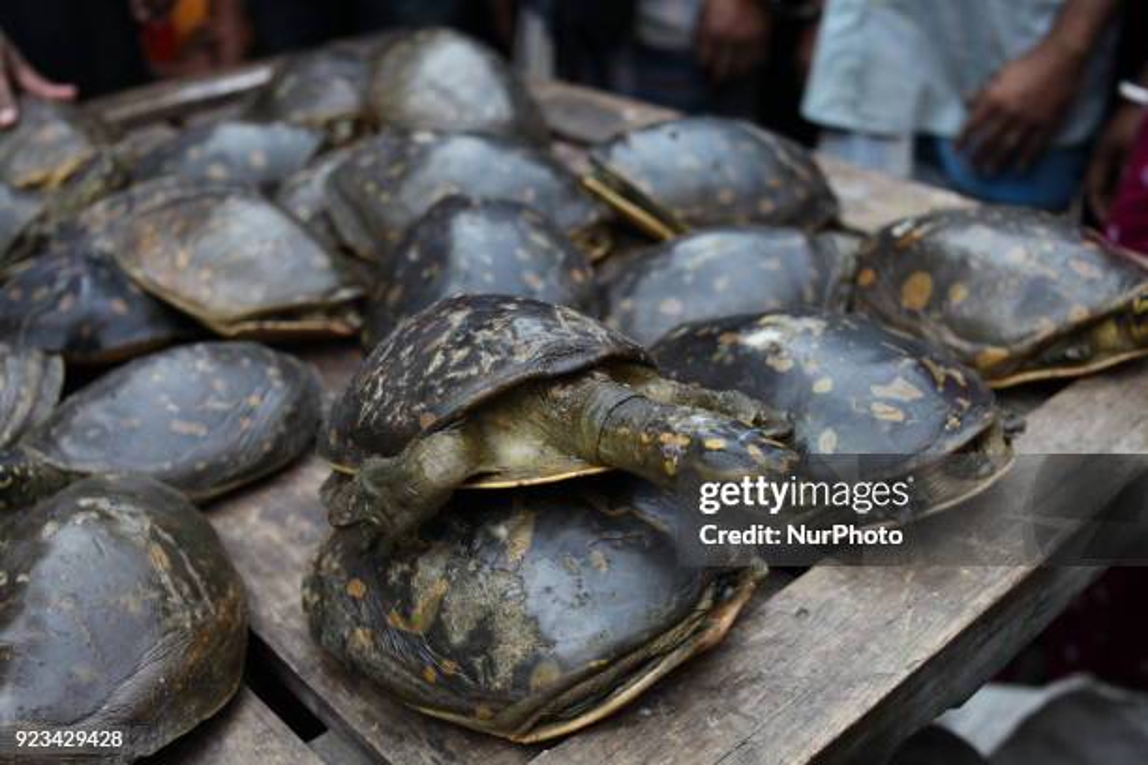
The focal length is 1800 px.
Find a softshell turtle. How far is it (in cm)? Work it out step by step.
Location: (524, 415)
Endpoints: (329, 419), (779, 415)
Size in pixels = sqrt((779 - 329)^2 + (419 - 415)^2) = 450 px
Physical size ≈ 22.2 cm
Depth = focal length * physical size / size in pixels = 1800 * 22.2 / 450 = 88.8 cm
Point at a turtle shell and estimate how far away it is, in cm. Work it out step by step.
Location: (522, 608)
Endpoints: (312, 619), (751, 589)
Size in pixels = sqrt((751 - 312)^2 + (619 - 589)^2) = 440 px
Physical size ≈ 21.8 cm
Depth = focal length * physical size / size in pixels = 1800 * 21.8 / 440 = 89.2 cm
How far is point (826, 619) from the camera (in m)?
0.94
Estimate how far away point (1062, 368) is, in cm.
112.1
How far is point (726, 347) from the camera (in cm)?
101.6
